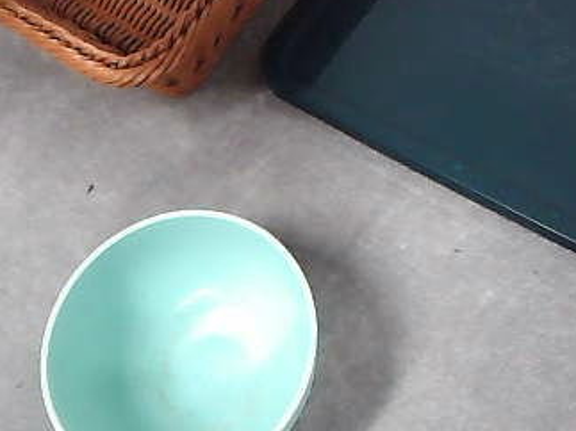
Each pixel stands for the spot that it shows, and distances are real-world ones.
est. distance the spot at 425,337 to the spot at 168,266: 12 cm
true distance the spot at 145,154 to the spot at 482,107: 18 cm
straight-line distance the spot at 204,403 to the spot at 446,52: 21 cm
the spot at 204,403 z distance from camera: 36 cm
camera depth of the spot at 145,154: 44 cm
lens-to-spot at 425,337 distance: 36 cm
